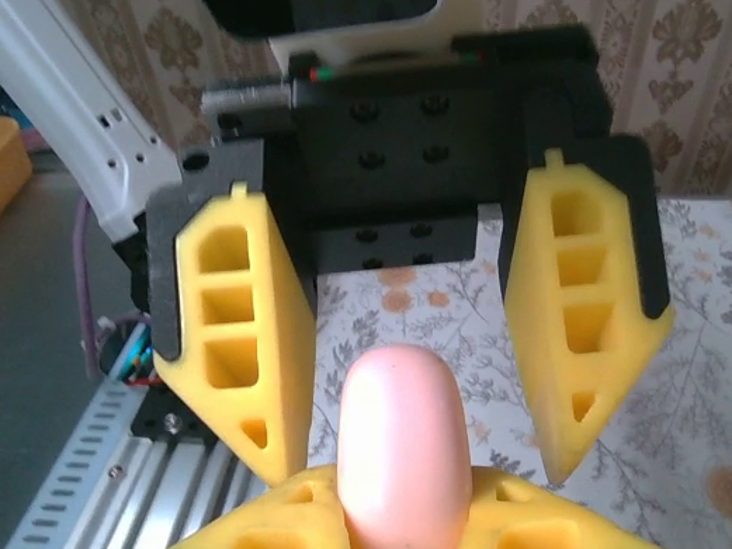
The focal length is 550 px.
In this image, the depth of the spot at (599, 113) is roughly 12cm.
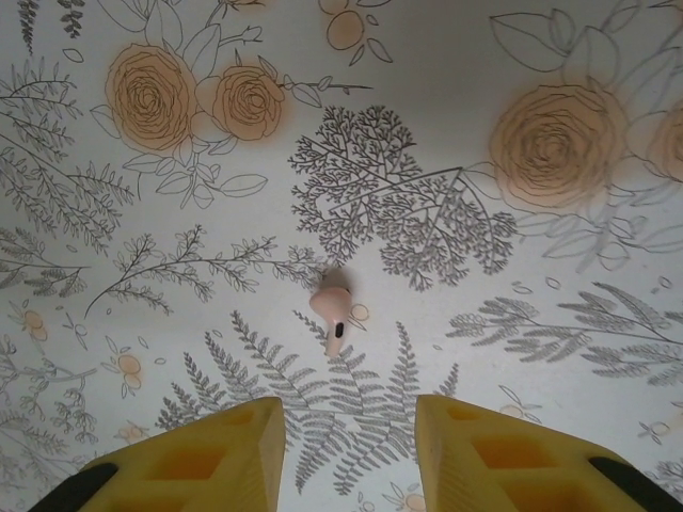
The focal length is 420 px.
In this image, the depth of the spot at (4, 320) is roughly 22cm.
